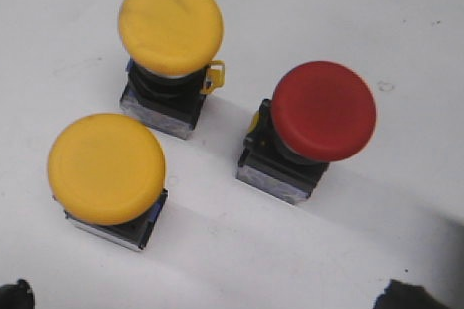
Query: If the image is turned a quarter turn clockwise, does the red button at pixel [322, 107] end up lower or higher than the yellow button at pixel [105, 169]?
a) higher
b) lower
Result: b) lower
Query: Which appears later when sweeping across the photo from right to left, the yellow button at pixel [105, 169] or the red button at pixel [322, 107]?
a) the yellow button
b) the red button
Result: a) the yellow button
